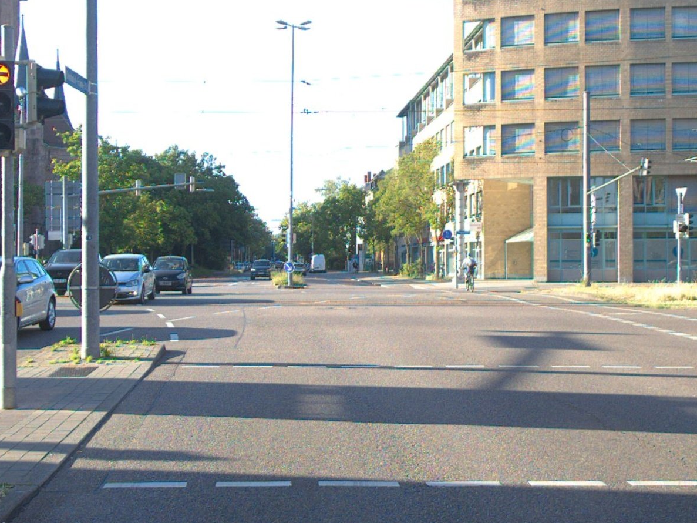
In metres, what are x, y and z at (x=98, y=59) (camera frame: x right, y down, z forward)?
(-3.44, -2.64, 12.86)

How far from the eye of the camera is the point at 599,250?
64.7 m

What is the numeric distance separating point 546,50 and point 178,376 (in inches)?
2258

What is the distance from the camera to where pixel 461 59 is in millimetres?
66431

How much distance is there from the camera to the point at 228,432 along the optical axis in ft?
26.1

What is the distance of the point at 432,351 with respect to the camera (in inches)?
559

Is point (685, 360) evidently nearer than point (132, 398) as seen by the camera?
No

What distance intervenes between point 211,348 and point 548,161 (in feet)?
173

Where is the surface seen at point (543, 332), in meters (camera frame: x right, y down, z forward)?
(3.54, 1.22, 17.44)

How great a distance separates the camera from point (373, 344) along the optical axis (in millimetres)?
15093

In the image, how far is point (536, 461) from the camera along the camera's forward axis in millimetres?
7179

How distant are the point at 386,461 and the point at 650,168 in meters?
60.2

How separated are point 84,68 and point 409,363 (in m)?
5.84

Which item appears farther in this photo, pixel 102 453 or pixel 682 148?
pixel 682 148

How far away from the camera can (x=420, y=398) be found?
9873 mm

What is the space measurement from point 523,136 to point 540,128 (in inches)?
49.1

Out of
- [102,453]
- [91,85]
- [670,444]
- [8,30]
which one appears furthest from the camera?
[91,85]

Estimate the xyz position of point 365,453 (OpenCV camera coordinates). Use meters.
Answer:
(0.13, 1.39, 7.22)

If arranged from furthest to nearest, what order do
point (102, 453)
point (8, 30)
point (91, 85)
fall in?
point (91, 85) > point (8, 30) > point (102, 453)

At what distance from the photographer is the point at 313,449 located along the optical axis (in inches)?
289

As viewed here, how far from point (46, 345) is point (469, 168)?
5295cm

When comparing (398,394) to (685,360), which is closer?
(398,394)

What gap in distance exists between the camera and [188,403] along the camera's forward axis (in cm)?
951
